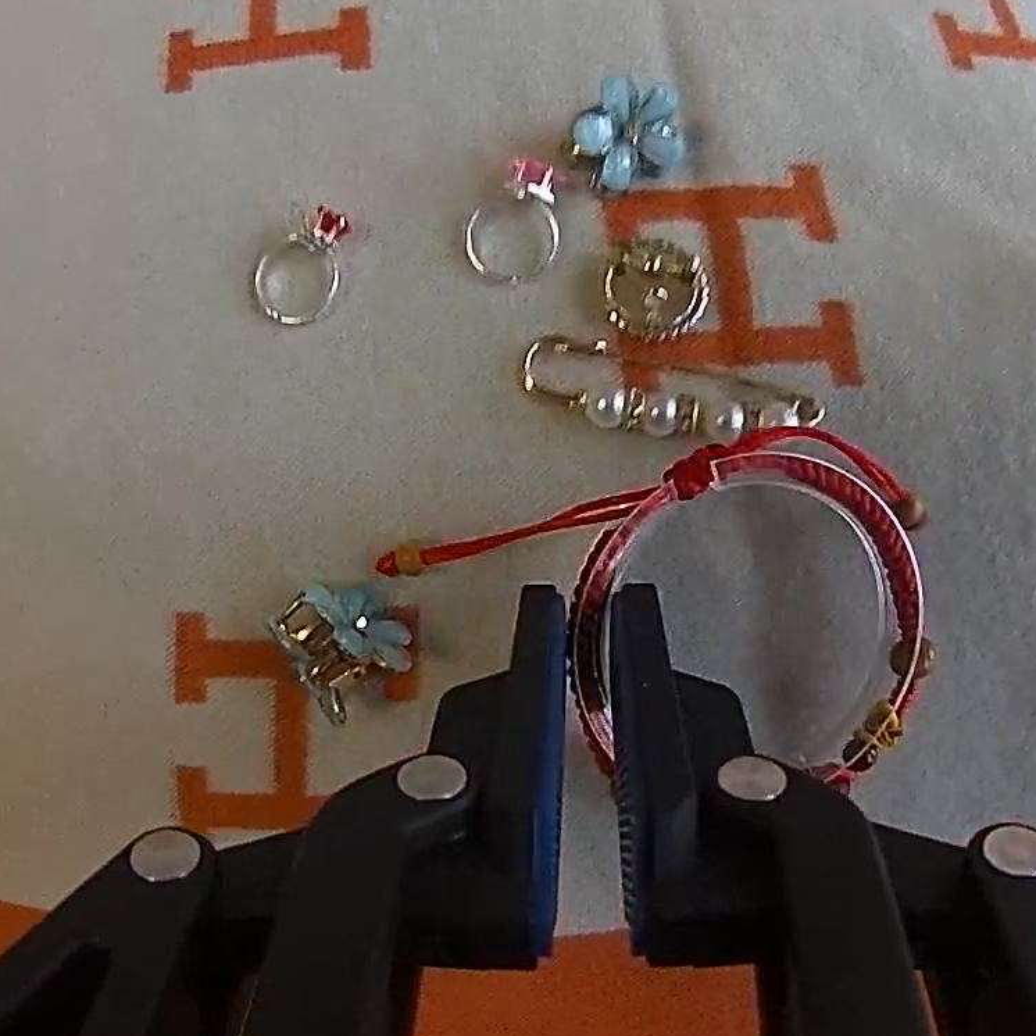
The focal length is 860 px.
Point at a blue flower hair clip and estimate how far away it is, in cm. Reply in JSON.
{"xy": [632, 135], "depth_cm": 14.7}
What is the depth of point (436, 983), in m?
0.126
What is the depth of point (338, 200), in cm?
15.5
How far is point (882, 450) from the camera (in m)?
0.151
